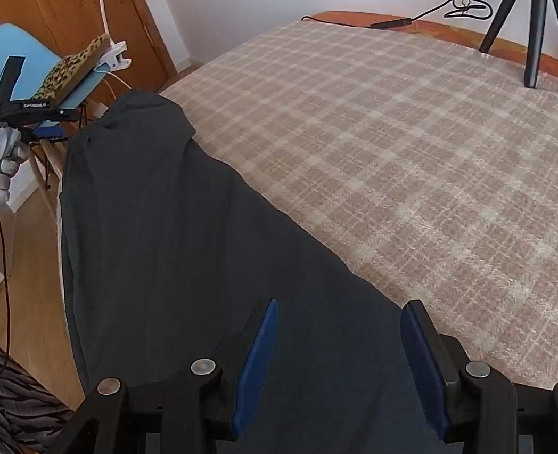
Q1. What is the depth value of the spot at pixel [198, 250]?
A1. Close to 235 mm.

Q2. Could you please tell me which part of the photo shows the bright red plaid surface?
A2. The plaid surface is beige, not red.

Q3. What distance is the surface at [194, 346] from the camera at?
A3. 192 mm, roughly.

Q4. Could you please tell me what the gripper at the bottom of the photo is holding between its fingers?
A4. Nothing; its fingers are open.

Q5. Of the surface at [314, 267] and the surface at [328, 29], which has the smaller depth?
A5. The surface at [314, 267], it seems.

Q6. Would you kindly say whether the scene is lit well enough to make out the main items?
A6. Yes, it is adequately lit.

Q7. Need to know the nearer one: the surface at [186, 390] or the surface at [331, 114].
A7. Should be the surface at [186, 390].

